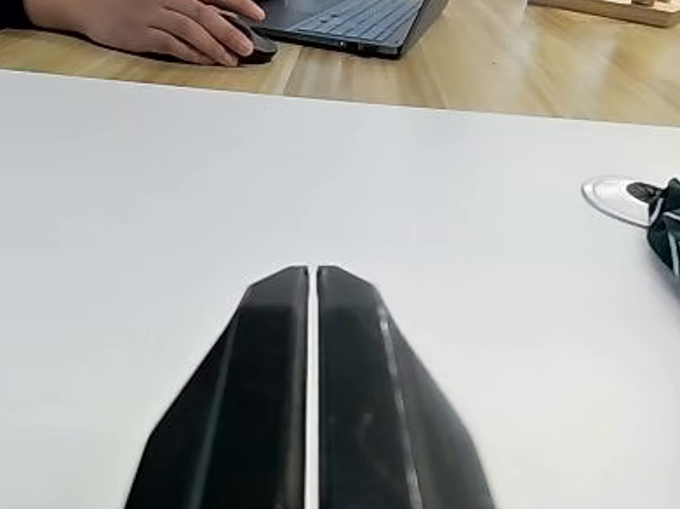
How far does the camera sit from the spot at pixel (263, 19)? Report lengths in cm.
53.5 cm from the camera.

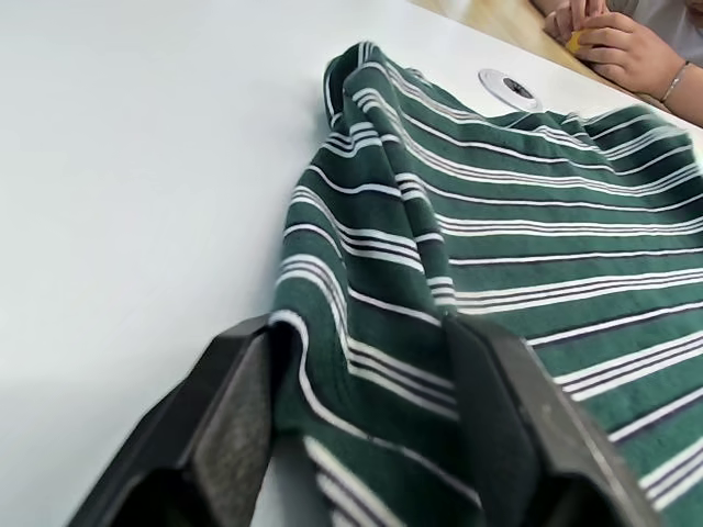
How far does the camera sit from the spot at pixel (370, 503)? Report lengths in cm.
7.5 cm from the camera.

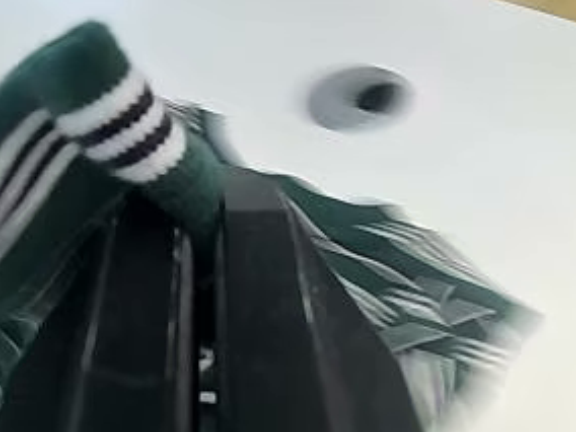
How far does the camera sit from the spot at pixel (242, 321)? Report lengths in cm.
6.3 cm from the camera.

